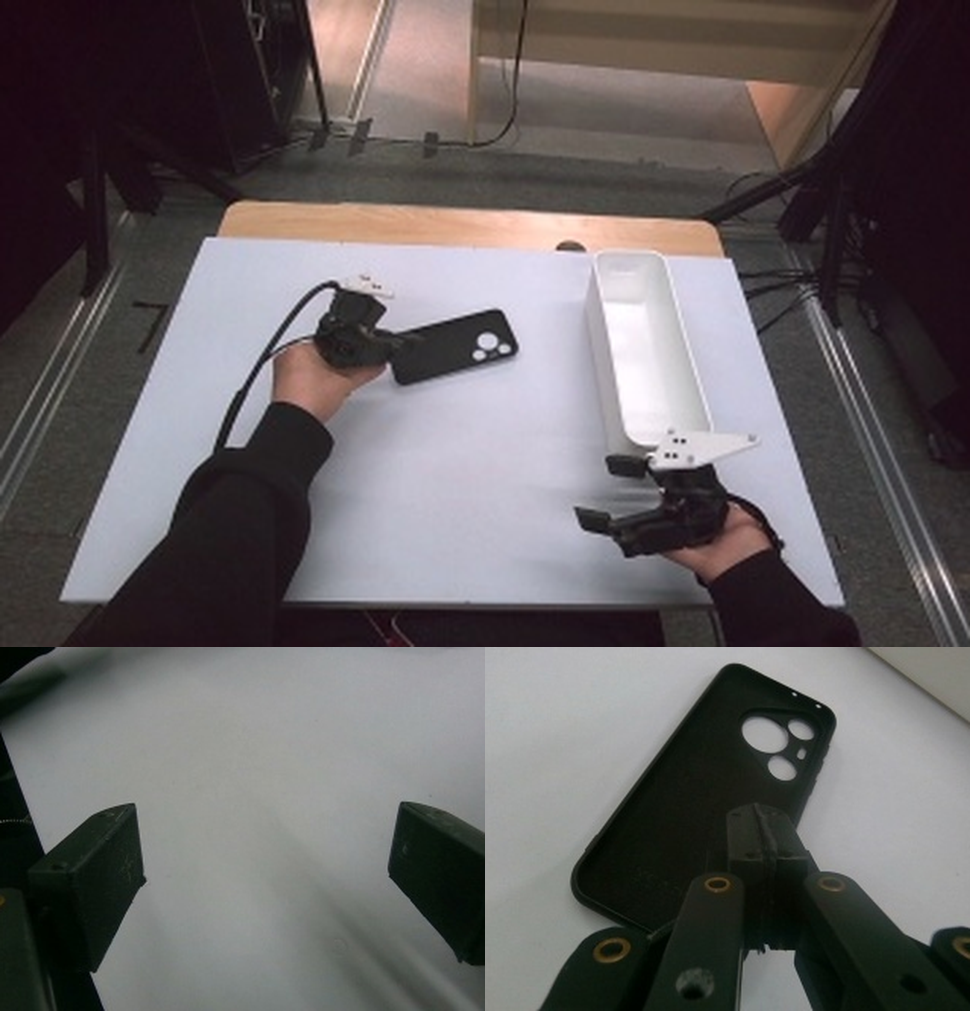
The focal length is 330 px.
Which object, the spot at pixel (592,840) or the spot at pixel (604,691), has more distance to the camera?
The spot at pixel (604,691), I'd say.
What is the Euclidean distance between the spot at pixel (604,691) and the case at pixel (702,776)? I need it in cm.
Estimated: 7.9 centimeters.
What depth would a depth sensor at the camera report for the case at pixel (702,776)? I need it in cm.
17.2 centimeters.
dist the spot at pixel (788,969) to the spot at pixel (596,722)? I need it in cm.
roughly 15.7 centimeters
Distance, the spot at pixel (548,876) to the spot at pixel (606,751)? I need it in cm.
I'd say 7.1 centimeters.
how far away is the spot at pixel (823,749) from the spot at pixel (592,840)
I need it in cm.
The distance is about 14.0 centimeters.
How far from the camera would you say the spot at pixel (823,749) is? I need it in cm.
19.8 centimeters from the camera.
